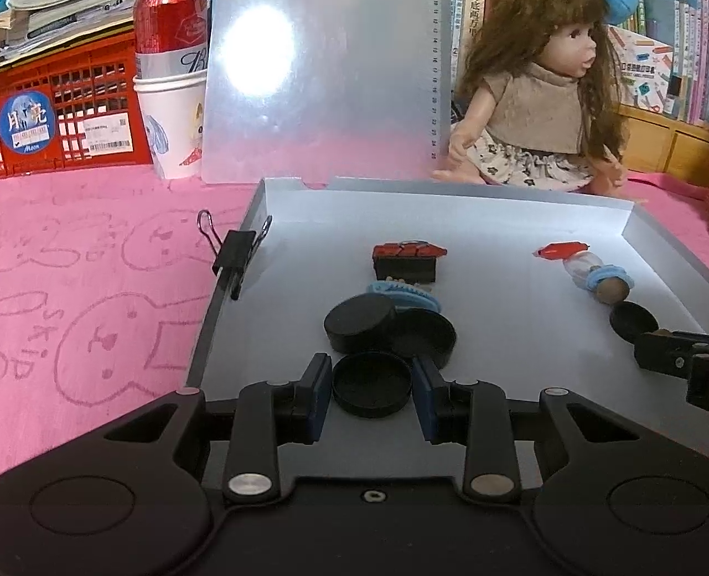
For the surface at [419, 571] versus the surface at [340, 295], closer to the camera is the surface at [419, 571].
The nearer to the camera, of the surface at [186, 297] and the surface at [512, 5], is the surface at [186, 297].
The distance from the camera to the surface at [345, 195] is 27 cm.
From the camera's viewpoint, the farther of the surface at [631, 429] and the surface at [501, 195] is the surface at [501, 195].
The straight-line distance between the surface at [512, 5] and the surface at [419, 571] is 38 cm.
